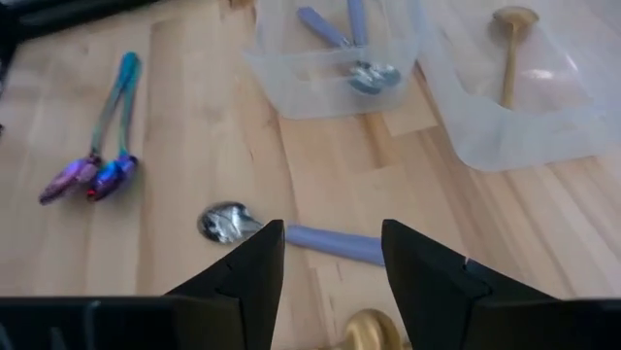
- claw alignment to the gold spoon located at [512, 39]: 18.9 centimetres right, then 7.4 centimetres up
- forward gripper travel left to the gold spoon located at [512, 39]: 23.5 centimetres
